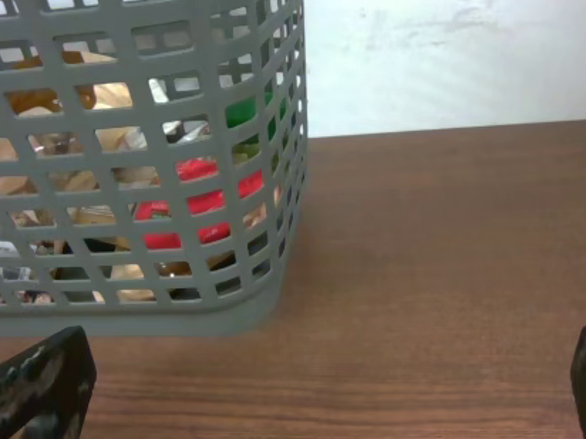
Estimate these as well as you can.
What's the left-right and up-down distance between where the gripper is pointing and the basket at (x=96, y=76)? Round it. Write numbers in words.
Eleven centimetres to the left; three centimetres up
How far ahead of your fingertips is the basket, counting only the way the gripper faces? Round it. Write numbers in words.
Fourteen centimetres
